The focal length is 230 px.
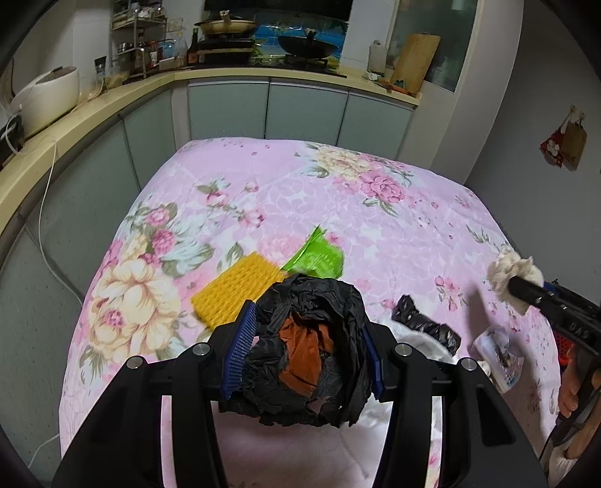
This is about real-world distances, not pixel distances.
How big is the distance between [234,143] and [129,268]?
0.259 metres

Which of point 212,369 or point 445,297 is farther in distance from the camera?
point 445,297

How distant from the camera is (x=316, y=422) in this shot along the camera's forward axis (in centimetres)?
7.5

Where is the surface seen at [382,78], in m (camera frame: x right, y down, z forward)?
(0.529, -1.097, 1.114)

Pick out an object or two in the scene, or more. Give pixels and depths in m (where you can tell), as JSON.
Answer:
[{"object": "black wrapper", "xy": [426, 323], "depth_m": 0.169}, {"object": "rice cooker", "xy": [47, 96]}, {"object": "green wrapper", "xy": [317, 257], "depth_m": 0.203}, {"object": "kitchen counter", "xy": [113, 98]}, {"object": "yellow foam net", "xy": [237, 291]}, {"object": "crumpled black plastic bag", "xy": [312, 349], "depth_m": 0.090}]

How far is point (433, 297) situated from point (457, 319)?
40 millimetres

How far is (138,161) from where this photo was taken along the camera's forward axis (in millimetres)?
586

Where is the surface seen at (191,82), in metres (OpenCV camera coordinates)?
(-0.465, -0.721, 0.721)

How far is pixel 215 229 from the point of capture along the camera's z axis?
0.234 meters

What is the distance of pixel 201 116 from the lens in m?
0.859

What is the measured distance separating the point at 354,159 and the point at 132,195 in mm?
652

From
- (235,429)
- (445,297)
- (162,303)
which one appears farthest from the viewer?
(445,297)

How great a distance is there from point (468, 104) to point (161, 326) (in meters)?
1.215

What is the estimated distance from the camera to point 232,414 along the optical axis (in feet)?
0.427

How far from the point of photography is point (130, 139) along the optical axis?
1.661 feet

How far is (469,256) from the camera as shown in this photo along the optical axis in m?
0.276

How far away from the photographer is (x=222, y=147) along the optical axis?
1.085 ft

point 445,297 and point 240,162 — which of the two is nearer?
point 445,297
